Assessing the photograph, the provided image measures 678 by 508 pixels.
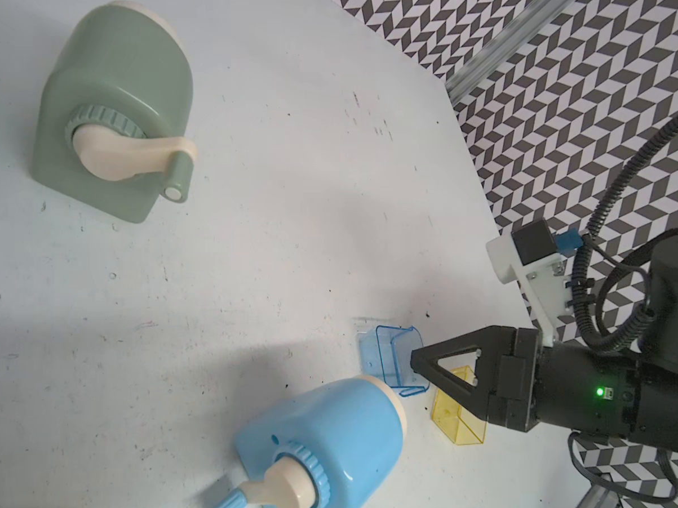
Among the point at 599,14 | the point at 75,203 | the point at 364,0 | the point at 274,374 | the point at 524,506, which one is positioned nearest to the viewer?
the point at 75,203

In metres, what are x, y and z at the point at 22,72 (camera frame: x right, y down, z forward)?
(-0.192, -0.101, 0.236)

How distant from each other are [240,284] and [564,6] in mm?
752

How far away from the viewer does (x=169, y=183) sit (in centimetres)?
16.6

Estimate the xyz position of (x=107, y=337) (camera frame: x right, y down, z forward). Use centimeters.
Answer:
(-12.9, 4.5, 20.0)

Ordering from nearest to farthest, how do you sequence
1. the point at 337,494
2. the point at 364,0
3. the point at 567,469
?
the point at 337,494 → the point at 567,469 → the point at 364,0

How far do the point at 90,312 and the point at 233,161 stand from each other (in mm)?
172

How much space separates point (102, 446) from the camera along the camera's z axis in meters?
0.176

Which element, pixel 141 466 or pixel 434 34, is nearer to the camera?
pixel 141 466

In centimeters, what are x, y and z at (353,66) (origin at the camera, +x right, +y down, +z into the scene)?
(1.9, -24.9, 59.2)

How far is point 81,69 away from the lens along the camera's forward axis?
171 mm

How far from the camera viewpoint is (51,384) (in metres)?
0.174

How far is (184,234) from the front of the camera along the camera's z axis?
26.4cm

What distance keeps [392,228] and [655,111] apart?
0.460m

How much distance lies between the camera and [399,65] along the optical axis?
744 millimetres

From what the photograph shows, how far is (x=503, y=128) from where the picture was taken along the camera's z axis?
0.786 m

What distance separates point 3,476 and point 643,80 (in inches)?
33.29

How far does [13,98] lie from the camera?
0.735 ft

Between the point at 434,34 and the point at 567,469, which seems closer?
the point at 567,469

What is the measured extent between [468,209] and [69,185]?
60.9 centimetres

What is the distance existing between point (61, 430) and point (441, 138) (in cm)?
70.2

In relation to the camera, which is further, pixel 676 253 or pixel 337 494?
pixel 676 253

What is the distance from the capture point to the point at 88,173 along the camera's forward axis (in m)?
0.199
